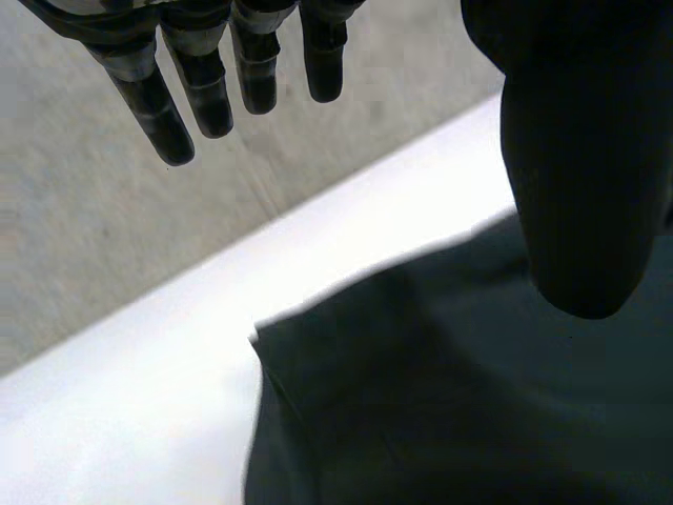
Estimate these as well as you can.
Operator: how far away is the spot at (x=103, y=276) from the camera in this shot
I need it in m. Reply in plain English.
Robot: Its depth is about 0.558 m.
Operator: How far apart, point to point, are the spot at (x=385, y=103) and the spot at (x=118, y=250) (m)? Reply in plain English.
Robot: Around 0.439 m.
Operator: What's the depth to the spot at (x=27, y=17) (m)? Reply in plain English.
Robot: Roughly 0.453 m from the viewpoint.
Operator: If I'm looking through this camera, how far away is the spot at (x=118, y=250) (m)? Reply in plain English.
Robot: Roughly 0.555 m from the viewpoint.
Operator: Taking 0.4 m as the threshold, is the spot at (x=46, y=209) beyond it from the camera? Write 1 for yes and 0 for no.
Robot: 1
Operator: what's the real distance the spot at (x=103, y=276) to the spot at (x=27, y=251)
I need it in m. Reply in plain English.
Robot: ~0.090 m
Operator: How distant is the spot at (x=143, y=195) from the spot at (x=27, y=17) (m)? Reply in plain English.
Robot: 0.221 m
